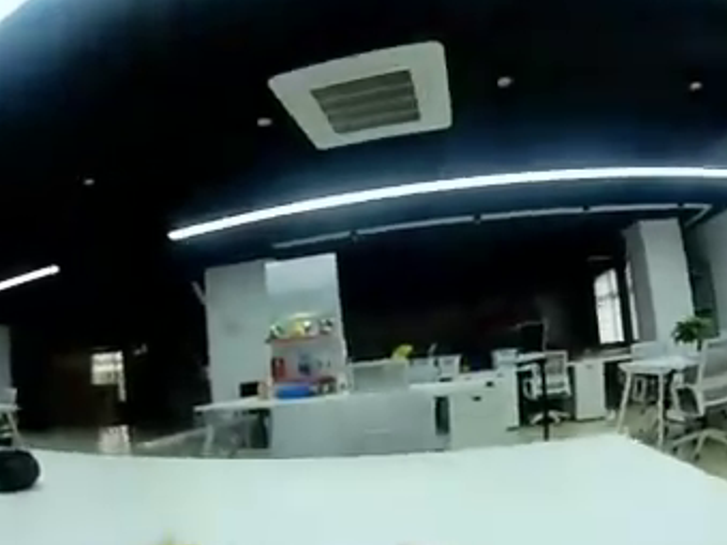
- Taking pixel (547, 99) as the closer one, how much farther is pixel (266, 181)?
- 0.88 m
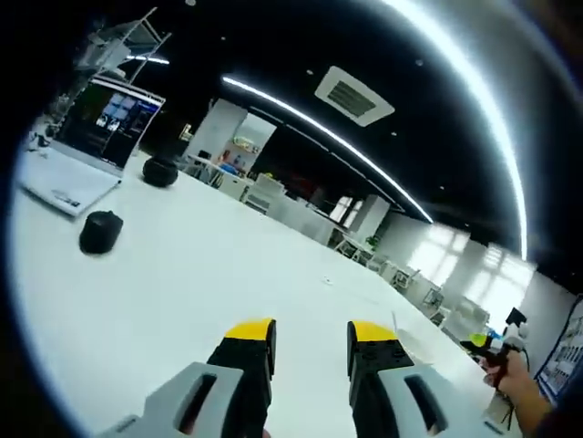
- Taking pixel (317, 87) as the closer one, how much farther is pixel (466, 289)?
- 0.93 m
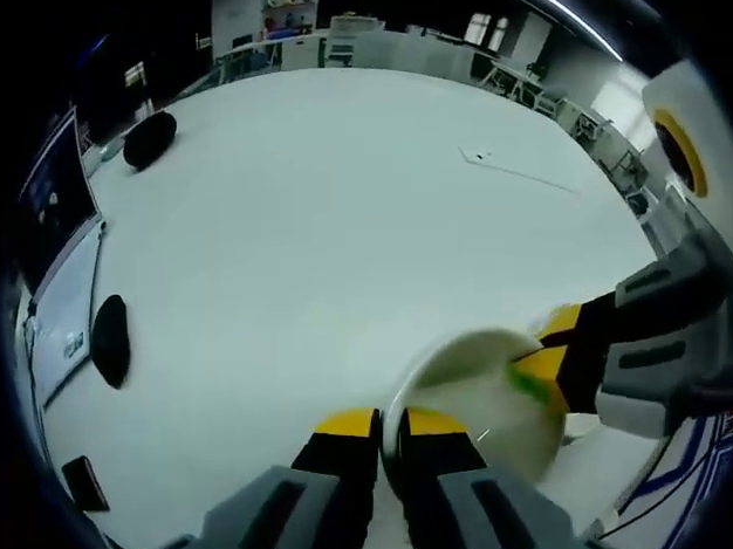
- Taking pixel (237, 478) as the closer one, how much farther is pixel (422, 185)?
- 0.17 m
